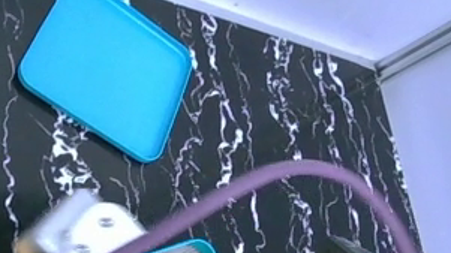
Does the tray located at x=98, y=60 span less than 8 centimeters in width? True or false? false
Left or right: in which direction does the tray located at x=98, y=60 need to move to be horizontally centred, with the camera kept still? right
